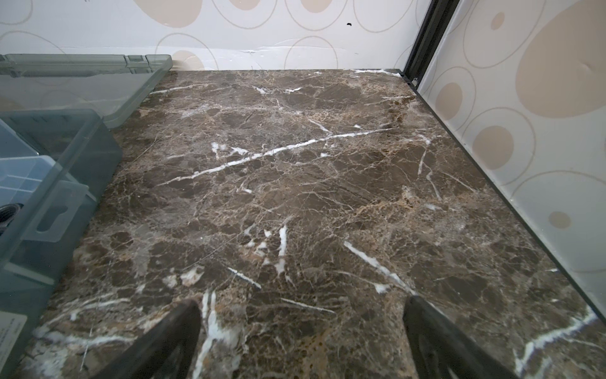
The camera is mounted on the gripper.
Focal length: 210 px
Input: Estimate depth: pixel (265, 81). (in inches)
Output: It's about 13.3 inches away.
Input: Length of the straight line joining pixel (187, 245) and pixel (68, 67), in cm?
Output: About 36.3 centimetres.
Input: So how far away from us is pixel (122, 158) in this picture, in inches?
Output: That's 8.9 inches.
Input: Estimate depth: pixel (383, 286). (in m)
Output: The camera is 0.165 metres from pixel (383, 286).
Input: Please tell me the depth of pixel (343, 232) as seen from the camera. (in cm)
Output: Maybe 19.1 centimetres.
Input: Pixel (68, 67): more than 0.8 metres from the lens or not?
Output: no
